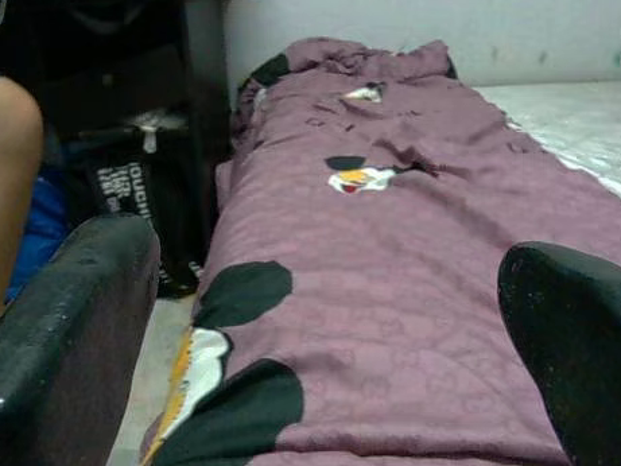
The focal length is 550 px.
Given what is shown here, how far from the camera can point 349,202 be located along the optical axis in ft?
2.012

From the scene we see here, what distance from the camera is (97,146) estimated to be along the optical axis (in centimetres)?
109.4

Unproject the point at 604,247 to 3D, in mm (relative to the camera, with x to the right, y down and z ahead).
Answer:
(244, 11, 459)

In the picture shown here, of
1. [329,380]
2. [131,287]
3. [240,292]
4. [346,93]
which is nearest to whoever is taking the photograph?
[131,287]

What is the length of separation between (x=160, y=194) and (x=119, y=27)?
34.6 centimetres

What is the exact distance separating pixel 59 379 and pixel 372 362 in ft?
0.893

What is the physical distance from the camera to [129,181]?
3.706ft

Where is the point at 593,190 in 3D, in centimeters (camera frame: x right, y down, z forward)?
(30.2, -4.6, 58.7)

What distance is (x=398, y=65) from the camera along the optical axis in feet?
4.190

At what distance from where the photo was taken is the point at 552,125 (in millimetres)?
968

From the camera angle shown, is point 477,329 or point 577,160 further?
point 577,160

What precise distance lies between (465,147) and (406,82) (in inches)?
22.23

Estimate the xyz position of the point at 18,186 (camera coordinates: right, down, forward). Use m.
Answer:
(-0.432, -0.069, 0.795)

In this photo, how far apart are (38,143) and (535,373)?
855 millimetres

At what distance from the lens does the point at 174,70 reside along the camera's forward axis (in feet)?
3.403

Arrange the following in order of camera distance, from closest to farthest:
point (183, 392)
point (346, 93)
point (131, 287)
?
point (131, 287) → point (183, 392) → point (346, 93)

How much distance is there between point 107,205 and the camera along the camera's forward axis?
1.131 meters

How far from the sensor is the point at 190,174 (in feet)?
3.775

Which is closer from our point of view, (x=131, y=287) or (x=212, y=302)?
(x=131, y=287)

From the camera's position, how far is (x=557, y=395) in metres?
0.087

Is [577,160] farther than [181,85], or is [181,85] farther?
[181,85]

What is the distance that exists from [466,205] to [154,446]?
381mm

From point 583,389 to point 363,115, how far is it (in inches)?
35.69
